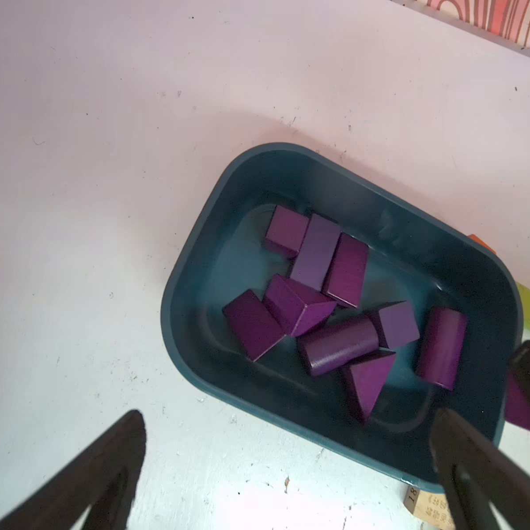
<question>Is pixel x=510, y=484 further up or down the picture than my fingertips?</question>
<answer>down</answer>
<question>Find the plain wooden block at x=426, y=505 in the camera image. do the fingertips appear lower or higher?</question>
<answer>higher</answer>
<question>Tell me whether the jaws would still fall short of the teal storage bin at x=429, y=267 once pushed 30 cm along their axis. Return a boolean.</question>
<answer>false</answer>
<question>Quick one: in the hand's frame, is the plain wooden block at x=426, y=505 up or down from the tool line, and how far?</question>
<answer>down: 18.2 cm</answer>
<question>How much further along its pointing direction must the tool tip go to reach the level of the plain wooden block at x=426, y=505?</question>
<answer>6.5 cm</answer>
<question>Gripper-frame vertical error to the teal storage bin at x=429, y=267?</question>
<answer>down: 4.1 cm</answer>
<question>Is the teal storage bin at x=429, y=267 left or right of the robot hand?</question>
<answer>right</answer>
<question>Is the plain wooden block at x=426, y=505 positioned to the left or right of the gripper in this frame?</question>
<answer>right</answer>
